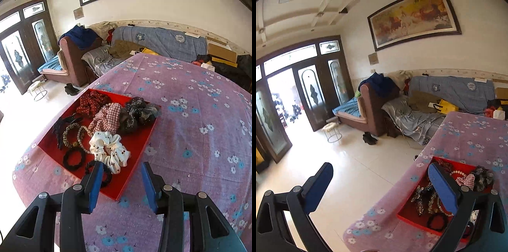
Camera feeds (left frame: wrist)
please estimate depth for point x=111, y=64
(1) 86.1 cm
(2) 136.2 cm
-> 2
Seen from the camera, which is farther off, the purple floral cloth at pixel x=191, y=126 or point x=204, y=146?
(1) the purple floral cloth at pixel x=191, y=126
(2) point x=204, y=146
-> 1
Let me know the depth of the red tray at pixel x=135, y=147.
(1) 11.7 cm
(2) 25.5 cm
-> 2
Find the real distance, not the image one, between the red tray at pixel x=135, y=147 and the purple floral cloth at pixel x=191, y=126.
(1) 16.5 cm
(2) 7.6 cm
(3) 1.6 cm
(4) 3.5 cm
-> 1
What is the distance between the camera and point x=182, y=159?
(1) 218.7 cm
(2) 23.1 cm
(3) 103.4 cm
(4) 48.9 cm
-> 2
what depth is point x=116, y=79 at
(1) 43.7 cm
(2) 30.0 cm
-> 1
